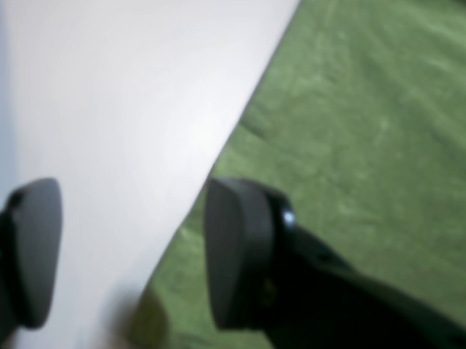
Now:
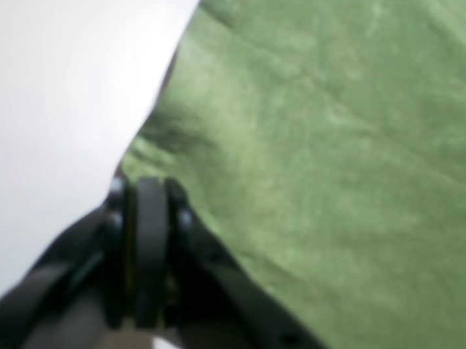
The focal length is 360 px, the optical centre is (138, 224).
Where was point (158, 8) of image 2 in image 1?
[207, 126]
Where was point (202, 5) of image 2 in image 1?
[241, 123]
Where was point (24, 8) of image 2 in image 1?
[113, 128]
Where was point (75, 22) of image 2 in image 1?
[147, 137]
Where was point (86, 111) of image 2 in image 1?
[152, 200]
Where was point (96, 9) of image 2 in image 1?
[163, 128]
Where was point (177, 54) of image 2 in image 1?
[220, 159]
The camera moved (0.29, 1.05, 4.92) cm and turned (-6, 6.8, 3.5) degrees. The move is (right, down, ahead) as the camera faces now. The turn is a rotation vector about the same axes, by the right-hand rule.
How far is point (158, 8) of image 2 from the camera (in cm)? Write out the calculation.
In image 1: (207, 126)
Lens distortion: small
Corrected for the turn = (207, 126) rotated by (6, -6.8, -3.5) degrees = (158, 83)
Disparity in y = 83 - 8 = 75 px
Pixels from centre = 83 - 224 = -141 px
Depth = (focal length × move down - pixels from centre × move ahead) / disparity = (360 × 1.05 - (-141) × 4.92) / 75 = (378 - (-693.72)) / 75 = 1071.72 / 75 = 14.3 cm
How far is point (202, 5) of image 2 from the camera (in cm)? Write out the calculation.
In image 1: (241, 123)
Lens distortion: small
Corrected for the turn = (241, 123) rotated by (6, -6.8, -3.5) degrees = (191, 79)
Disparity in y = 79 - 5 = 74 px
Pixels from centre = 79 - 224 = -145 px
Depth = (focal length × move down - pixels from centre × move ahead) / disparity = (360 × 1.05 - (-145) × 4.92) / 74 = (378 - (-713.4)) / 74 = 1091.4 / 74 = 14.7 cm
